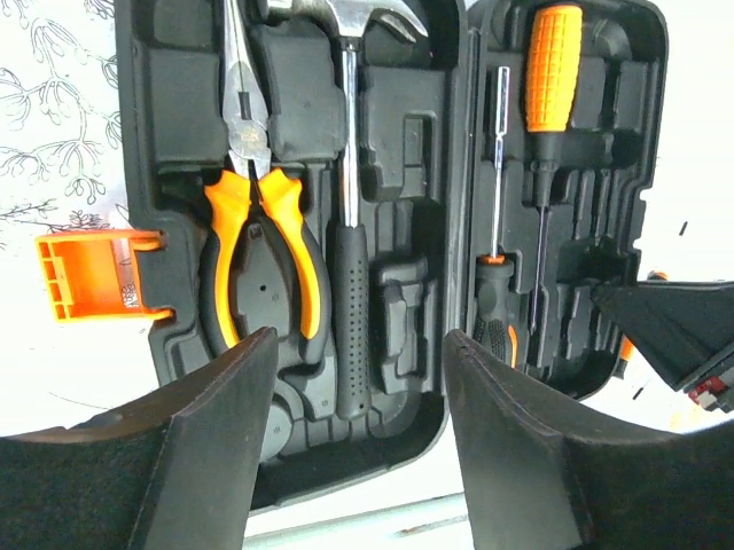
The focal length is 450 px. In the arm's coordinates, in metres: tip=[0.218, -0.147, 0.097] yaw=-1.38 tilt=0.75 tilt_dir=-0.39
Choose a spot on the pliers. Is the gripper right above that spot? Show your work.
Pliers: pixel (246, 115)
Going straight down, the gripper lands at: (295, 287)
Error right in the image ≈ -0.018 m
Error up in the image ≈ 0.075 m
Image right, in the arm's axes = (cos(yaw), sin(yaw)) = (cos(-1.38), sin(-1.38)) = (0.190, -0.982)
Image up, in the arm's axes = (-sin(yaw), cos(yaw)) = (0.982, 0.190)
Move = error right * image right + error up * image up = -0.018 * (0.190, -0.982) + 0.075 * (0.982, 0.190) = (0.070, 0.032) m
Goal = tip + move = (0.218, -0.147) + (0.070, 0.032) = (0.288, -0.115) m
Distance to move = sqrt(0.070^2 + 0.032^2) = 0.077 m
Lined up (within 0.02 m)? 0.077 >= 0.02, so no
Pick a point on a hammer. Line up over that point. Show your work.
Hammer: pixel (345, 17)
Going straight down, the gripper lands at: (295, 287)
Error right in the image ≈ 0.024 m
Error up in the image ≈ 0.114 m
Image right, in the arm's axes = (cos(yaw), sin(yaw)) = (cos(-1.38), sin(-1.38)) = (0.190, -0.982)
Image up, in the arm's axes = (-sin(yaw), cos(yaw)) = (0.982, 0.190)
Move = error right * image right + error up * image up = 0.024 * (0.190, -0.982) + 0.114 * (0.982, 0.190) = (0.117, -0.002) m
Goal = tip + move = (0.218, -0.147) + (0.117, -0.002) = (0.335, -0.149) m
Distance to move = sqrt(0.117^2 + (-0.002)^2) = 0.117 m
Already lined up (within 0.02 m)? 0.117 >= 0.02, so no
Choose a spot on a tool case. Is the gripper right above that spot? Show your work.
Tool case: pixel (427, 91)
Going straight down, the gripper lands at: (295, 287)
Error right in the image ≈ 0.066 m
Error up in the image ≈ 0.089 m
Image right, in the arm's axes = (cos(yaw), sin(yaw)) = (cos(-1.38), sin(-1.38)) = (0.190, -0.982)
Image up, in the arm's axes = (-sin(yaw), cos(yaw)) = (0.982, 0.190)
Move = error right * image right + error up * image up = 0.066 * (0.190, -0.982) + 0.089 * (0.982, 0.190) = (0.100, -0.048) m
Goal = tip + move = (0.218, -0.147) + (0.100, -0.048) = (0.318, -0.195) m
Distance to move = sqrt(0.100^2 + (-0.048)^2) = 0.111 m
Lined up (within 0.02 m)? 0.111 >= 0.02, so no
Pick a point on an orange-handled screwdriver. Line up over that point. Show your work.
Orange-handled screwdriver: pixel (554, 60)
Going straight down, the gripper lands at: (295, 287)
Error right in the image ≈ 0.142 m
Error up in the image ≈ 0.108 m
Image right, in the arm's axes = (cos(yaw), sin(yaw)) = (cos(-1.38), sin(-1.38)) = (0.190, -0.982)
Image up, in the arm's axes = (-sin(yaw), cos(yaw)) = (0.982, 0.190)
Move = error right * image right + error up * image up = 0.142 * (0.190, -0.982) + 0.108 * (0.982, 0.190) = (0.133, -0.119) m
Goal = tip + move = (0.218, -0.147) + (0.133, -0.119) = (0.351, -0.266) m
Distance to move = sqrt(0.133^2 + (-0.119)^2) = 0.178 m
Already lined up (within 0.02 m)? 0.178 >= 0.02, so no
